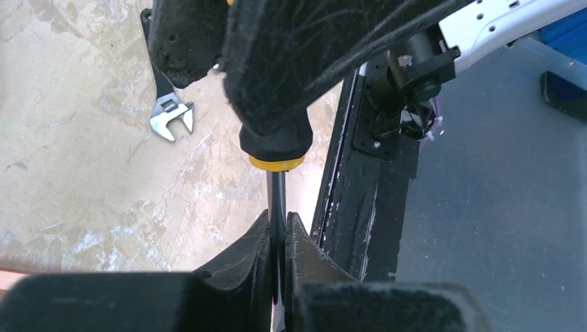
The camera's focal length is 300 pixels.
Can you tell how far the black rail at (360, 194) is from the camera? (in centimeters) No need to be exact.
42
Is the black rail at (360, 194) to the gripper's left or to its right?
right
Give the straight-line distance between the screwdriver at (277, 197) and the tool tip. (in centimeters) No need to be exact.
5
